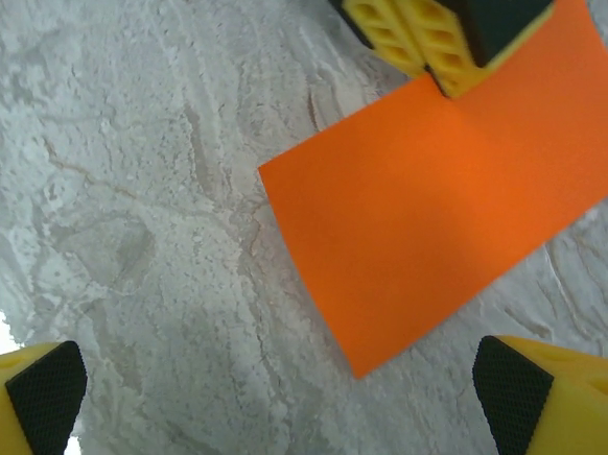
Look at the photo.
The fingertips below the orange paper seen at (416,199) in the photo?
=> yes
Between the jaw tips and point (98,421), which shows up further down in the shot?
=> point (98,421)
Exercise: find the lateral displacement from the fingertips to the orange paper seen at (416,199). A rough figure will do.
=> right by 6 centimetres
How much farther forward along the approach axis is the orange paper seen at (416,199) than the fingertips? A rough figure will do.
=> 9 centimetres
